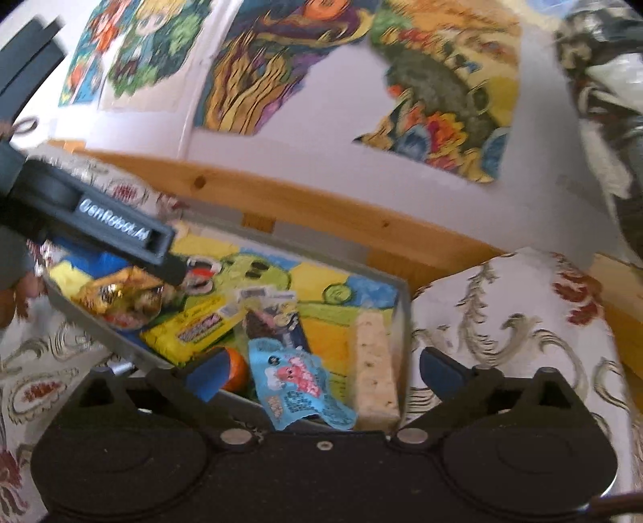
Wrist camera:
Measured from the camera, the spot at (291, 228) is 421 mm away.
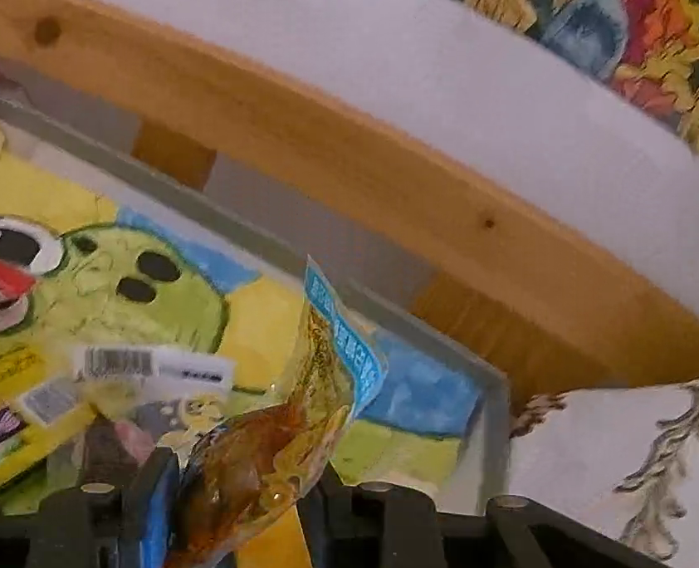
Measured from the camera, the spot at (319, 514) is 102 mm away.
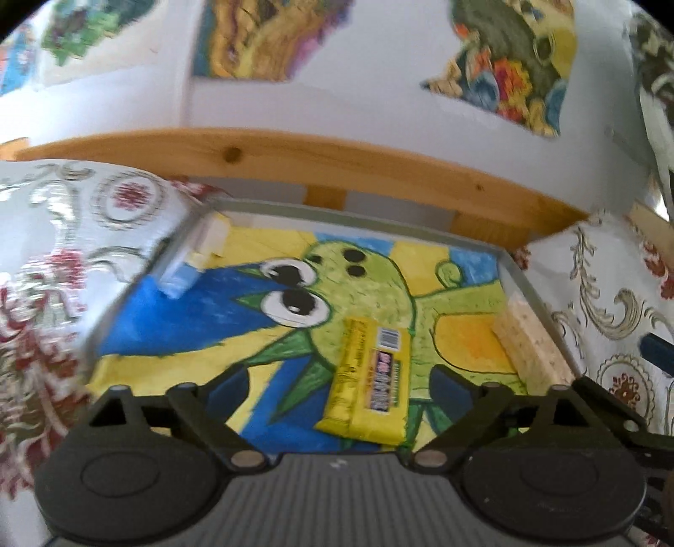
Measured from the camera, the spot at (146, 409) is 76 mm away.
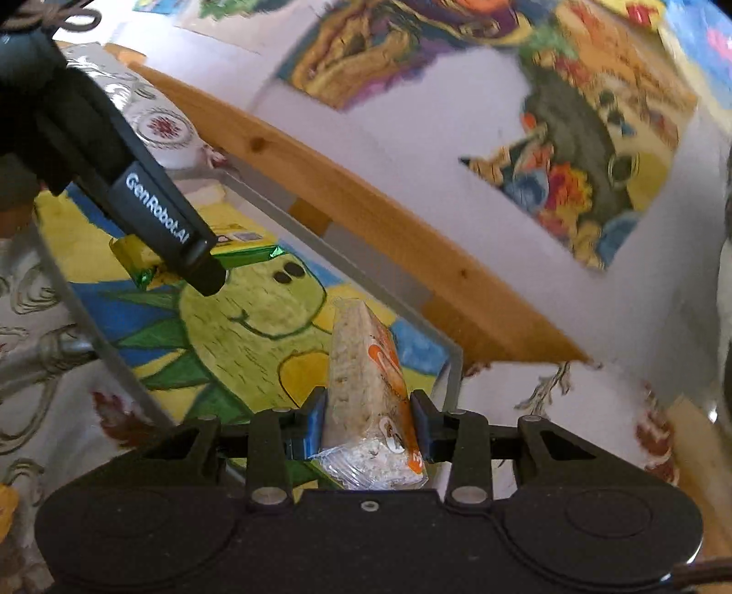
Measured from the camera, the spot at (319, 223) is 377 mm away.
